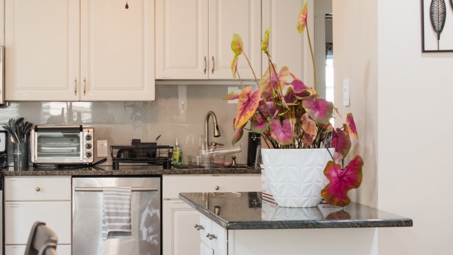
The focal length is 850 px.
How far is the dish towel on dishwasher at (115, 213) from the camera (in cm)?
564.8
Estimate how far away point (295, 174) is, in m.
3.342
